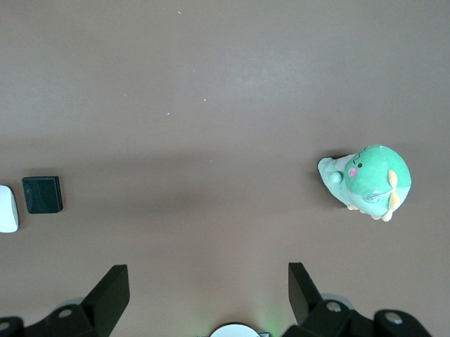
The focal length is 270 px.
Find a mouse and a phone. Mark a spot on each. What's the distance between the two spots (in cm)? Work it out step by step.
Mouse: pixel (7, 208), depth: about 60.8 cm
Phone: pixel (42, 194), depth: about 60.1 cm
Difference across the image: about 9.1 cm
Depth difference = 60.8 - 60.1 = 0.7 cm
Straight-line distance = sqrt(difference across the image^2 + depth difference^2) = sqrt(9.1^2 + 0.7^2) = 9.1 cm
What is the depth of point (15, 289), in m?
0.671
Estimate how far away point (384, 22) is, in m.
0.555
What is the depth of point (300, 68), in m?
0.572
